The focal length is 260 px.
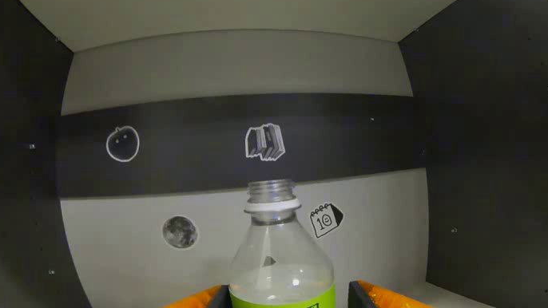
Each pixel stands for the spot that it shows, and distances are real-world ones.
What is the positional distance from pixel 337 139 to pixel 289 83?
0.094 metres

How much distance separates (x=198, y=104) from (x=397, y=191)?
27.2 cm

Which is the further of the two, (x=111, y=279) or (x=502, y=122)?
(x=111, y=279)

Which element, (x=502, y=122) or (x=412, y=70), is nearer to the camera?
(x=502, y=122)

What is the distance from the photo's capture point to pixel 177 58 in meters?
0.277

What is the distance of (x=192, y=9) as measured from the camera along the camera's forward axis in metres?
0.243

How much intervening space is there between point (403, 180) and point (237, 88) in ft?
0.805

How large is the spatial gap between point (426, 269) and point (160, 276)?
37.1 centimetres

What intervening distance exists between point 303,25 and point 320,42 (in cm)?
3.4

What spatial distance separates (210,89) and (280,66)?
9.0 centimetres

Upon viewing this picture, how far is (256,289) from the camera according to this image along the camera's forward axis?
108 millimetres

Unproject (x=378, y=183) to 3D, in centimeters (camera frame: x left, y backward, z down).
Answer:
(-12.9, -29.7, 4.2)

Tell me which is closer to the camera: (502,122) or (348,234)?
(502,122)

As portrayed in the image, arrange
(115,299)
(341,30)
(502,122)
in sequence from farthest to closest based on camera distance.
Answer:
(341,30) > (115,299) > (502,122)

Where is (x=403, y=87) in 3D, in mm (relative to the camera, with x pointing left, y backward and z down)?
(-183, -322, -111)

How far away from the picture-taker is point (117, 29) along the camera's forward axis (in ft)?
0.794

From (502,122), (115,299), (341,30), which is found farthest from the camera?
(341,30)

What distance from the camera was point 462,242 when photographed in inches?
9.39

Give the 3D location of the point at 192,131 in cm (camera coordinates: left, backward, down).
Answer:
(8.8, -26.7, -2.9)

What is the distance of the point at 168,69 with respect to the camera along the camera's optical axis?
273 millimetres

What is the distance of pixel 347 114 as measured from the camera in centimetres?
29.8

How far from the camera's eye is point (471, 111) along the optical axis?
0.225 metres

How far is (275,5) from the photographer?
254 mm
